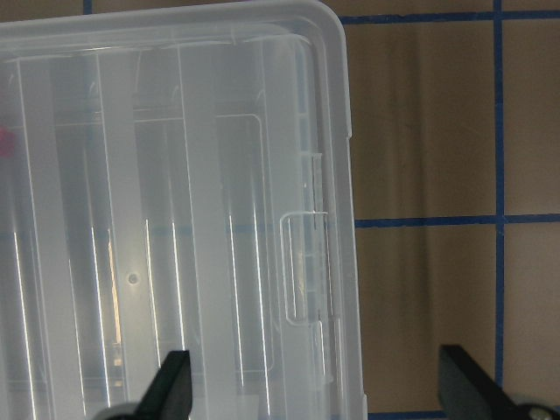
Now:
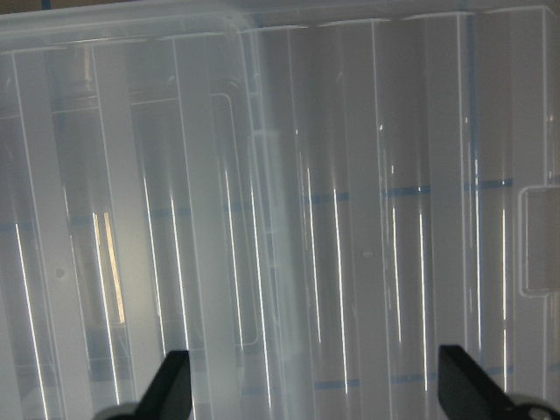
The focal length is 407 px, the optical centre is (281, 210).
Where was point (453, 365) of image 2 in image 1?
on the gripper
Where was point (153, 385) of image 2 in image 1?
on the gripper
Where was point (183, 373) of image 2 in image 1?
on the gripper
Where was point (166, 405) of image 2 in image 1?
on the gripper
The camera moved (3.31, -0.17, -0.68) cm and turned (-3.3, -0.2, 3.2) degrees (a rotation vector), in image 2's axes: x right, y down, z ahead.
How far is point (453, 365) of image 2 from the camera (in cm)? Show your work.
Match in image 1: it moves with the camera, so can't triangulate
Depth ≈ 13.1 cm
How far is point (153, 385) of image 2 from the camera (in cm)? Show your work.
Match in image 1: it moves with the camera, so can't triangulate
Depth ≈ 12.0 cm
